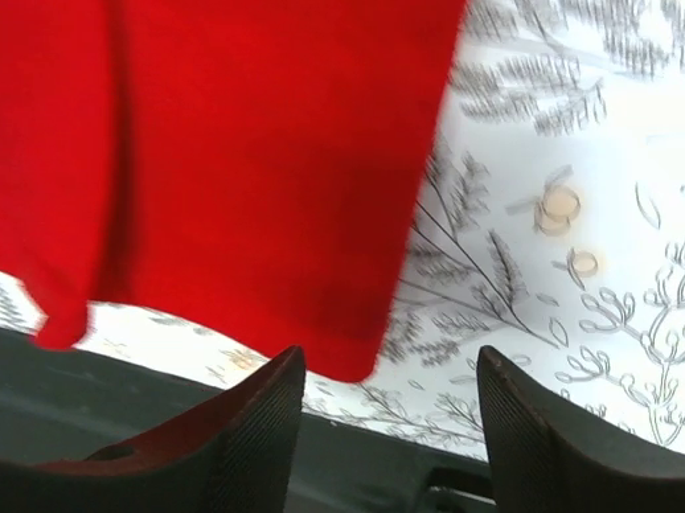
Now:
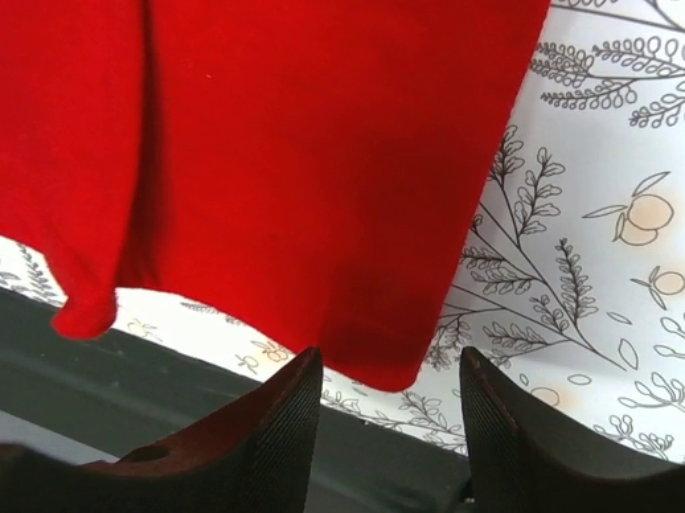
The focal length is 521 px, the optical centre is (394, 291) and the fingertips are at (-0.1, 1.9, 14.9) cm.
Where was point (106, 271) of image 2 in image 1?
[81, 282]
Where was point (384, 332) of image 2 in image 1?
[344, 328]
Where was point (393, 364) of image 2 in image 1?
[355, 357]
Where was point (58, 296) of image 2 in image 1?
[27, 322]
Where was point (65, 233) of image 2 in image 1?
[40, 251]
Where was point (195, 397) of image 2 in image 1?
[163, 413]
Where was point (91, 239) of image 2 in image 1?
[66, 253]
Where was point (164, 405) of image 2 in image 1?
[133, 425]
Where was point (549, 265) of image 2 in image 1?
[483, 255]
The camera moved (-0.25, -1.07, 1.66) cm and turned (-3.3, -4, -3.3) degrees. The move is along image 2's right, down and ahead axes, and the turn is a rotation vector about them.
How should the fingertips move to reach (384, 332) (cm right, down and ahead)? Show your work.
In image 1: (344, 328)
Lens distortion: small
Corrected for the turn = (344, 328) rotated by (3.3, 4, 3.3) degrees = (379, 296)
Disparity in y = 296 − 332 = -36 px
Pixels from centre = 296 − 291 = 5 px
Depth = (focal length × move down − pixels from centre × move ahead) ÷ disparity = (521 × (-1.07) − 5 × 1.66) ÷ (-36) = (-557.47 − 8.3) ÷ (-36) = -565.77 ÷ (-36) = 15.7 cm
Right of the camera = (x − centre x) × depth ÷ focal length = (384 − 394) × 15.7 ÷ 521 = -0.3 cm
Down from the camera = (y − centre y) × depth ÷ focal length = (332 − 291) × 15.7 ÷ 521 = 1.2 cm
From the fingertips = (right, down, depth) − fingertips = (-0.3, 1.2, 15.7) − (-0.1, 1.9, 14.9) = (-0.2, -0.7, 0.8) cm
Between the fingers? maybe
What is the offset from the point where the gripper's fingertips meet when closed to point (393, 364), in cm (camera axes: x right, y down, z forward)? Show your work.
In image 1: (355, 357)
Lens distortion: small
Corrected for the turn = (355, 357) rotated by (3.3, 4, 3.3) degrees = (389, 325)
Disparity in y = 325 − 364 = -39 px
Pixels from centre = 325 − 291 = 34 px
Depth = (focal length × move down − pixels from centre × move ahead) ÷ disparity = (521 × (-1.07) − 34 × 1.66) ÷ (-39) = (-557.47 − 56.44) ÷ (-39) = -613.91 ÷ (-39) = 15.7 cm
Right of the camera = (x − centre x) × depth ÷ focal length = (393 − 394) × 15.7 ÷ 521 = 0.0 cm
Down from the camera = (y − centre y) × depth ÷ focal length = (364 − 291) × 15.7 ÷ 521 = 2.2 cm
From the fingertips = (right, down, depth) − fingertips = (0.0, 2.2, 15.7) − (-0.1, 1.9, 14.9) = (0.1, 0.3, 0.8) cm
Between the fingers? yes
